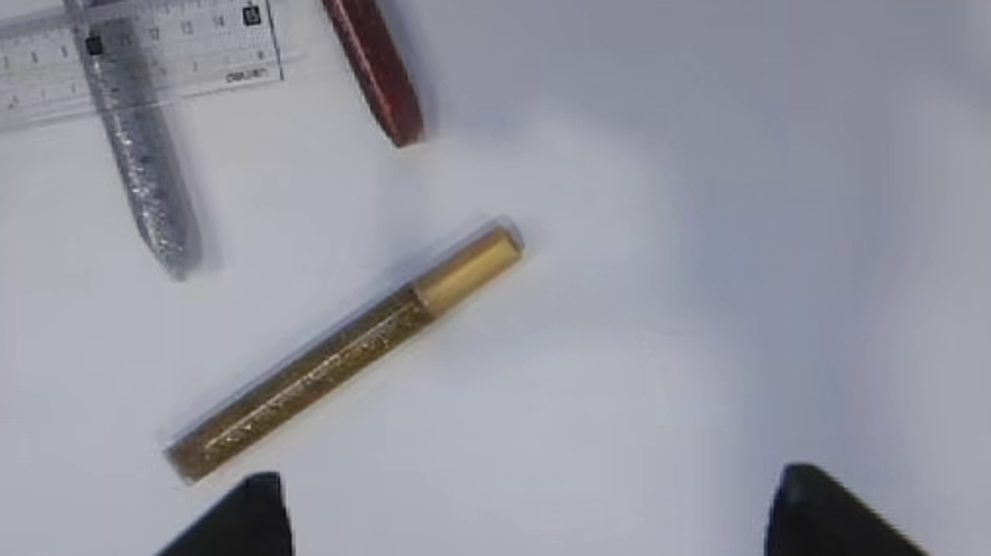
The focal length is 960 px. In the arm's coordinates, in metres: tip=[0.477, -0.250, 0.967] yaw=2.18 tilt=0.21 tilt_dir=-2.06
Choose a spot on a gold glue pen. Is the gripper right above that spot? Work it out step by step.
Gold glue pen: at (331, 361)
Going straight down, the gripper lands at: (571, 243)
Error right in the image ≈ -0.072 m
Error up in the image ≈ -0.035 m
Image right, in the arm's axes = (cos(yaw), sin(yaw)) = (cos(2.18), sin(2.18)) = (-0.572, 0.820)
Image up, in the arm's axes = (-sin(yaw), cos(yaw)) = (-0.820, -0.572)
Move = error right · image right + error up · image up = -0.072 · (-0.572, 0.820) + (-0.035) · (-0.820, -0.572) = (0.070, -0.039) m
New position = tip + move = (0.477, -0.250) + (0.070, -0.039) = (0.547, -0.289) m
Length of the move = √(0.070² + (-0.039)²) = 0.080 m
Lined up (within 0.02 m)? 0.080 ≥ 0.02, so no
